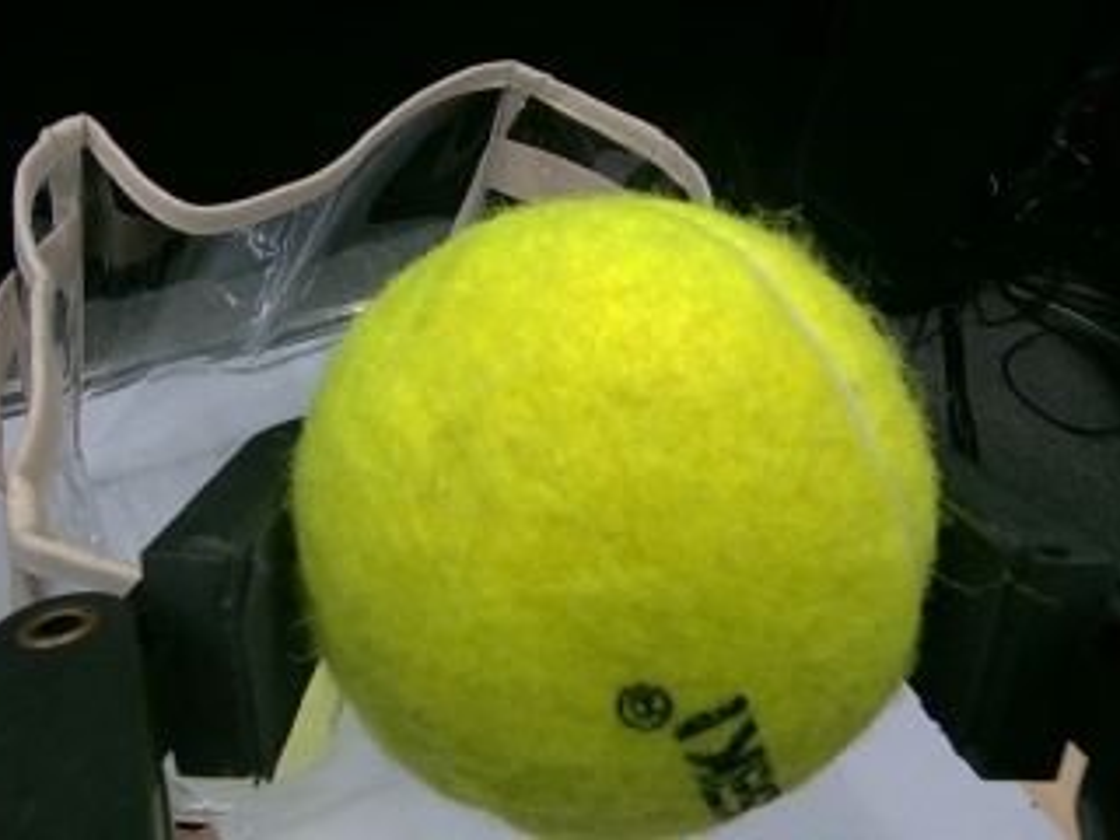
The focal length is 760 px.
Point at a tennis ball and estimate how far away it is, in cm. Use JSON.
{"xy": [614, 470], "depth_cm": 6.0}
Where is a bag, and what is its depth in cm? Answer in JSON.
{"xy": [173, 309], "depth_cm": 31.4}
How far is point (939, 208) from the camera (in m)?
1.44
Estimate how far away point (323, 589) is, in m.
0.07
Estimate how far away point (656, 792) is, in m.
0.07
